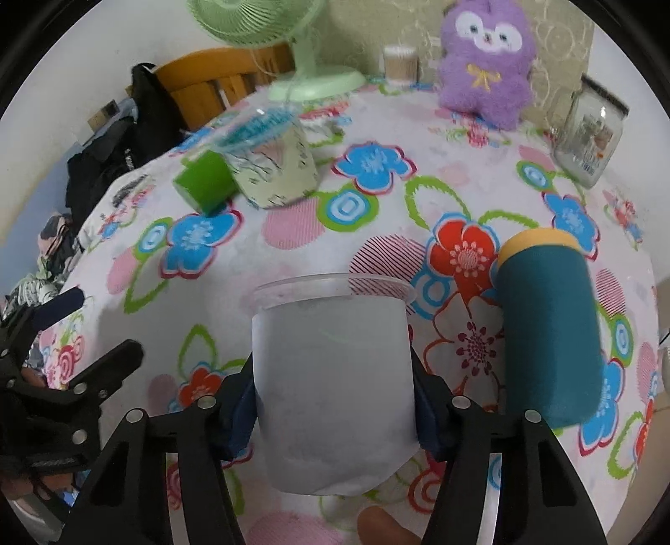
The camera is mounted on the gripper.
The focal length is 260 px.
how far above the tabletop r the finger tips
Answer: 1.8 cm.
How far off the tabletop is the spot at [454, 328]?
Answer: 0.0 cm.
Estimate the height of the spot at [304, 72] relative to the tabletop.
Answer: 3.8 cm.
